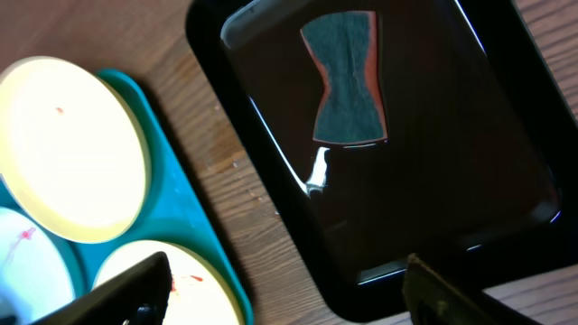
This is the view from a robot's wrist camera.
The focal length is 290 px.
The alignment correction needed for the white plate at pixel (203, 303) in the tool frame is 0.083 meters to the left and 0.177 meters down.
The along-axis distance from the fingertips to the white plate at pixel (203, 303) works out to 0.131 meters.
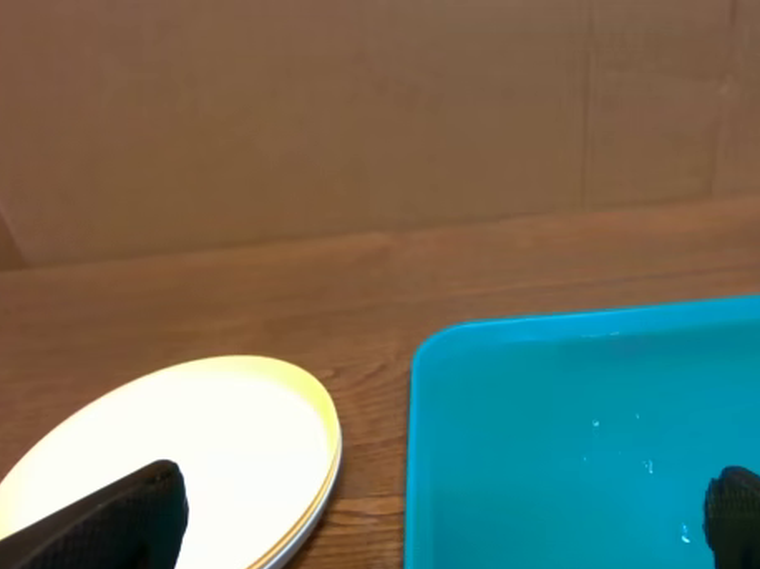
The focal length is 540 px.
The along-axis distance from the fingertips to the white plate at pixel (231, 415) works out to 0.207 meters.
